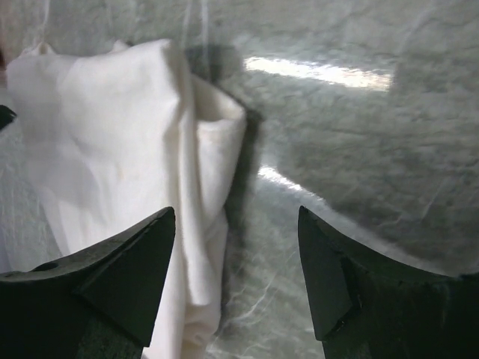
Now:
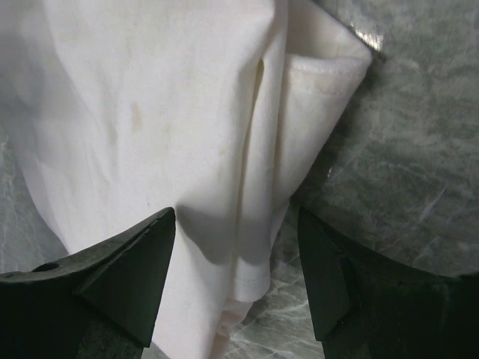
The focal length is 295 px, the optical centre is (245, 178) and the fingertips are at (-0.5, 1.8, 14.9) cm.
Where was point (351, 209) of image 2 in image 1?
[265, 227]
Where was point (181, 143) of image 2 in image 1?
[135, 186]
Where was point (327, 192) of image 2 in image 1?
[249, 215]
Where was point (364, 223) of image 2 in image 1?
[275, 236]
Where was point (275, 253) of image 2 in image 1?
[226, 268]
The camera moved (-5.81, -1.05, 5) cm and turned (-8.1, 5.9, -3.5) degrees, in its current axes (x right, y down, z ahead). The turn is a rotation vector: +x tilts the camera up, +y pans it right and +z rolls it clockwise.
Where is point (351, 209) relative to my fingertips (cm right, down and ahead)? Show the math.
Same point in image 1: (265, 227)
Lens distortion: small
Without the rotation = (265, 227) rotated by (8.1, -5.9, 3.5) degrees = (233, 185)
Disparity in x = 233 − 351 = -118 px
Pixels from centre = 233 − 245 = -12 px
Depth = (focal length × move right − pixels from centre × move ahead) / disparity = (295 × (-5.81) − (-12) × 5) / (-118) = (-1713.95 − (-60)) / (-118) = -1653.95 / (-118) = 14.0 cm
Right of the camera = (x − centre x) × depth / focal length = (351 − 245) × 14.0 / 295 = 5.0 cm
Down from the camera = (y − centre y) × depth / focal length = (209 − 178) × 14.0 / 295 = 1.5 cm
From the fingertips = (right, down, depth) − fingertips = (5.0, 1.5, 14.0) − (-0.5, 1.8, 14.9) = (5.5, -0.3, -0.9) cm
Would the fingertips close on that exact spot? no
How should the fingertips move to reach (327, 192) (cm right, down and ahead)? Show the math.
Same point in image 1: (249, 215)
Lens distortion: small
Without the rotation = (249, 215) rotated by (8.1, -5.9, 3.5) degrees = (218, 172)
Disparity in x = 218 − 327 = -109 px
Pixels from centre = 218 − 245 = -27 px
Depth = (focal length × move right − pixels from centre × move ahead) / disparity = (295 × (-5.81) − (-27) × 5) / (-109) = (-1713.95 − (-135)) / (-109) = -1578.95 / (-109) = 14.5 cm
Right of the camera = (x − centre x) × depth / focal length = (327 − 245) × 14.5 / 295 = 4.0 cm
Down from the camera = (y − centre y) × depth / focal length = (192 − 178) × 14.5 / 295 = 0.7 cm
From the fingertips = (right, down, depth) − fingertips = (4.0, 0.7, 14.5) − (-0.5, 1.8, 14.9) = (4.5, -1.1, -0.4) cm
Would the fingertips close on that exact spot? maybe
